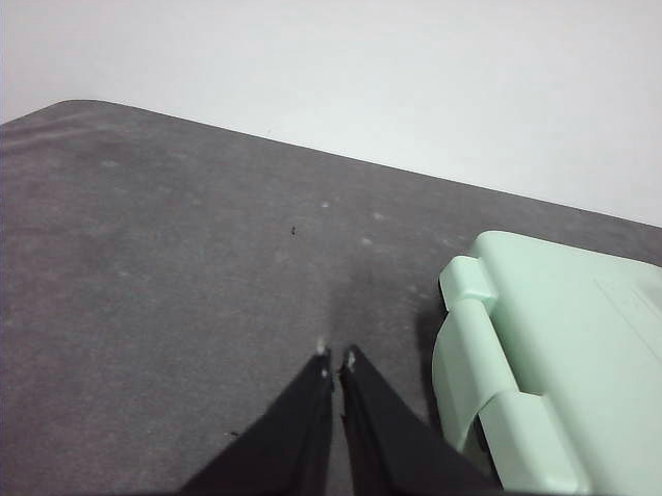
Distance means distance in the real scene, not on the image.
* **distance the point at (x=244, y=280) to the point at (x=571, y=249):** 9.9 inches
* **camera-to-point at (x=571, y=249) distance:** 13.9 inches
* **camera distance the point at (x=244, y=280) minus the point at (x=520, y=364):** 5.5 inches
* **viewer distance to the point at (x=636, y=398):** 8.3 inches
